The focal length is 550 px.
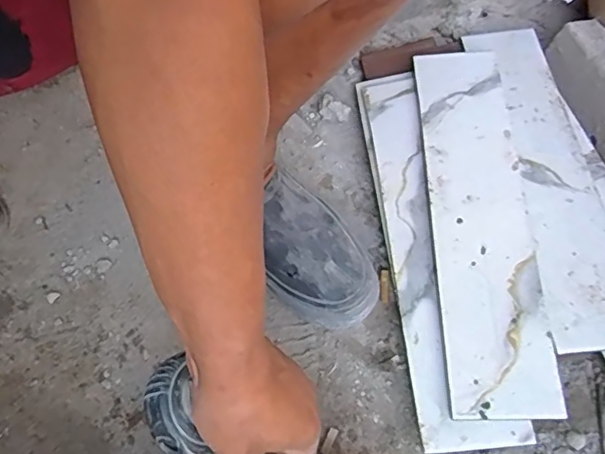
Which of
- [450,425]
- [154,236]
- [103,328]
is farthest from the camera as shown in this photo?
[103,328]

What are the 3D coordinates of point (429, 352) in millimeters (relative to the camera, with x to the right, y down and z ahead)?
(114, 113, 494)

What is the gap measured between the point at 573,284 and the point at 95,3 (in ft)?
1.554

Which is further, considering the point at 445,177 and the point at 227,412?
the point at 445,177

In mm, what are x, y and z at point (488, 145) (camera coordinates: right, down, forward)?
(193, -85, 569)

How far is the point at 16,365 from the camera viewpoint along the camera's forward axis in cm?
51.6

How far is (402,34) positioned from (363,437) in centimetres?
49.5

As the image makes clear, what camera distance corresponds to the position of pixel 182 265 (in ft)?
0.938

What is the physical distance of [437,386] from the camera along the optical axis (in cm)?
48.2

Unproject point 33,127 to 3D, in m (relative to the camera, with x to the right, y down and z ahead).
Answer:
(-0.314, -0.116, 0.636)

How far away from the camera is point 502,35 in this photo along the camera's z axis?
2.238 feet

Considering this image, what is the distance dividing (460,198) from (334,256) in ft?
0.459

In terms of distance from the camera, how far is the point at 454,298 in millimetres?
504

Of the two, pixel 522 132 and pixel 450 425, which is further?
pixel 522 132

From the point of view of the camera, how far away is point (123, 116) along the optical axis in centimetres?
25.6

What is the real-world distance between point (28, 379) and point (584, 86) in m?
0.652

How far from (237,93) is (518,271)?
356 mm

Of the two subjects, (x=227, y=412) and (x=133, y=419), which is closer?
(x=227, y=412)

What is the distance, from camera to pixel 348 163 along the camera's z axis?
0.638 metres

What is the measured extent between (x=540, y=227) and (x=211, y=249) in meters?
0.393

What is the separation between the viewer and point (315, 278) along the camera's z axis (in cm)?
51.2

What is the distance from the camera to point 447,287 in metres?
0.511

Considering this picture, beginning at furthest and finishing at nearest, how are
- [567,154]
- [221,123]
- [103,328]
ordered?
[567,154] > [103,328] > [221,123]
